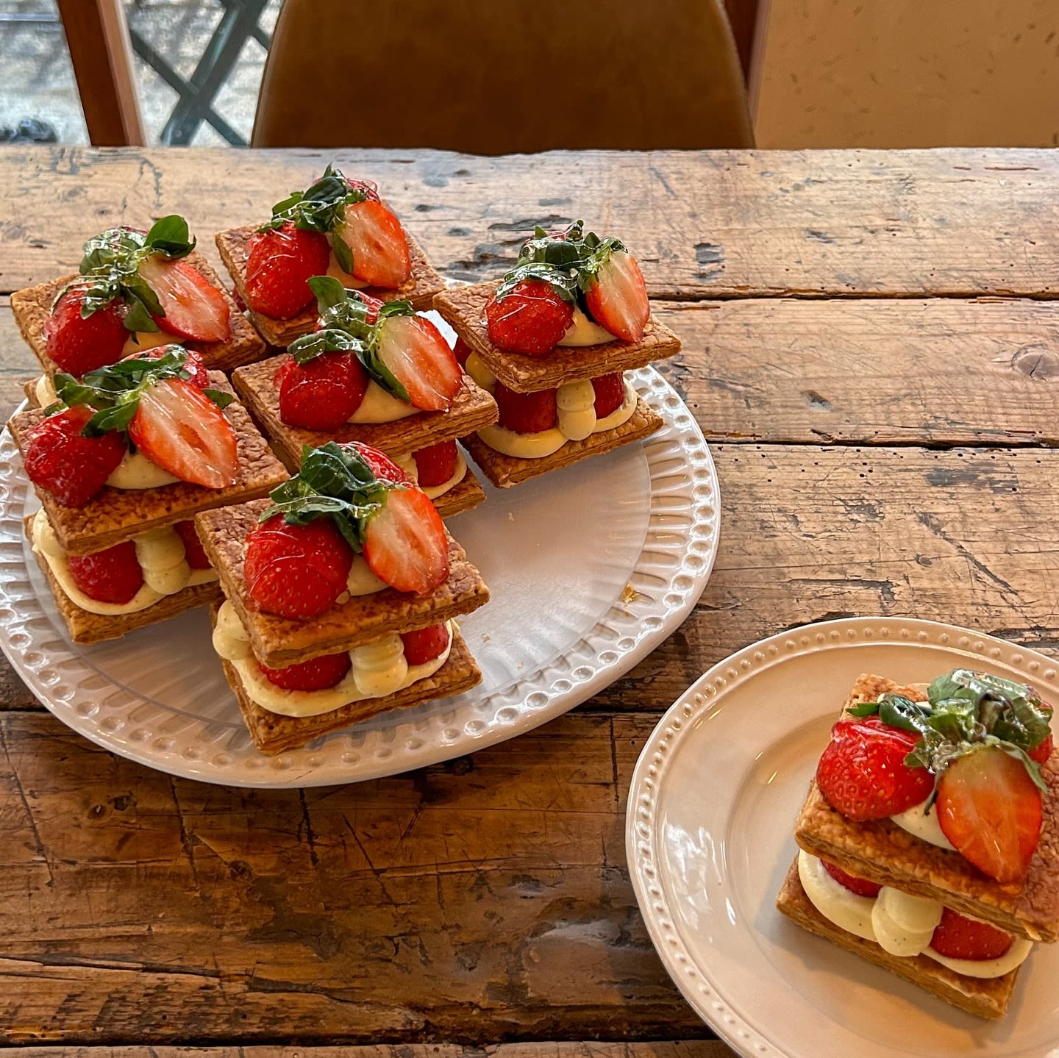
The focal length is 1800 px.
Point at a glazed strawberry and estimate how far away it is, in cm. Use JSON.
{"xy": [990, 812], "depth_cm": 49.1}
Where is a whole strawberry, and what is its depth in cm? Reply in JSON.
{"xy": [871, 770], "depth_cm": 50.7}
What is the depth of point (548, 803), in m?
0.593
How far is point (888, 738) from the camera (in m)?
0.510
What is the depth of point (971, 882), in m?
0.498
